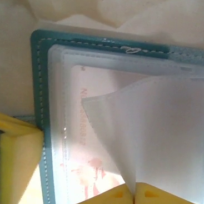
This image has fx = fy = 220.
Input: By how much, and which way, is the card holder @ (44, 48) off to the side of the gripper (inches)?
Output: left 1.5 inches
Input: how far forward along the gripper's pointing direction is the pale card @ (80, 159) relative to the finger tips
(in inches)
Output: 0.9 inches
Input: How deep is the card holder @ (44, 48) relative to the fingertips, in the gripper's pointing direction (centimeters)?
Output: 2.9 centimeters
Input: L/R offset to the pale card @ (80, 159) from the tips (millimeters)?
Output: left 28 millimeters
